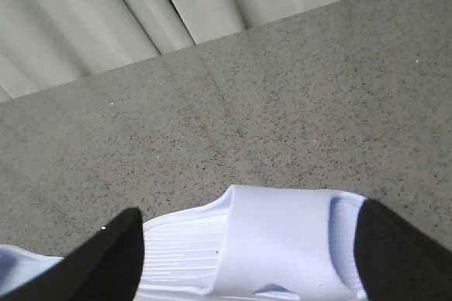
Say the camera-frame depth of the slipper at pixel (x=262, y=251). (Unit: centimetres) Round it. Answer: about 27 centimetres
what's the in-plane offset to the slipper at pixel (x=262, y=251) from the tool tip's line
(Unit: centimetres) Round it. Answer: 1 centimetre right / 10 centimetres down
